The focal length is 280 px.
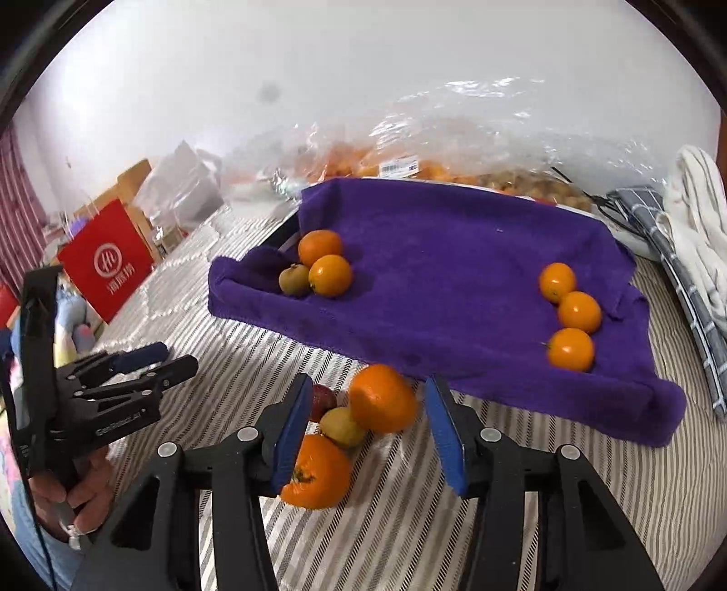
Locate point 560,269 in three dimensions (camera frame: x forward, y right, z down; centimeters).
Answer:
(17.9, 14.8, -3.1)

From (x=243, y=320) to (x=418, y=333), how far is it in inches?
6.09

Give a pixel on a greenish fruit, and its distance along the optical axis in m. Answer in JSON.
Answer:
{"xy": [295, 280], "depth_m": 0.218}

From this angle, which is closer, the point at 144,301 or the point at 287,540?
the point at 287,540

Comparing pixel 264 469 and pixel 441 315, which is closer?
pixel 264 469

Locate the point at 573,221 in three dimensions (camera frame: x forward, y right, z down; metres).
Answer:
(0.223, 0.211, -0.090)

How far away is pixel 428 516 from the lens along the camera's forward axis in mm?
114

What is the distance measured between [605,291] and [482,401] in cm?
14.8

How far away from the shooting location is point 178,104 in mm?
441

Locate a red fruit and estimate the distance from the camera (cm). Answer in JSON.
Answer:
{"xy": [324, 400], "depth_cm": 15.2}

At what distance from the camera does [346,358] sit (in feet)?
0.630

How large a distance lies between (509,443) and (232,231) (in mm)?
400

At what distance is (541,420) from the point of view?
0.140 metres

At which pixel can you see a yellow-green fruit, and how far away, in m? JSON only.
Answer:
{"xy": [342, 425], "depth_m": 0.139}

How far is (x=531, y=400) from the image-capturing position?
140mm

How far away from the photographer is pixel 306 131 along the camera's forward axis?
371mm

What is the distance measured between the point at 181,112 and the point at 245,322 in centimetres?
67.7

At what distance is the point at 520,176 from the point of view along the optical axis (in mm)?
295

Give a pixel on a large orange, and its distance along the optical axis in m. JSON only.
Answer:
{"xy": [381, 397], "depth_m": 0.135}

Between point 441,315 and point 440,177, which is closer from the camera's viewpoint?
point 441,315

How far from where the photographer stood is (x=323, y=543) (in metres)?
0.108

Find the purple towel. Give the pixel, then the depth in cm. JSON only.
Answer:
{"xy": [431, 255], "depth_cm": 24.8}
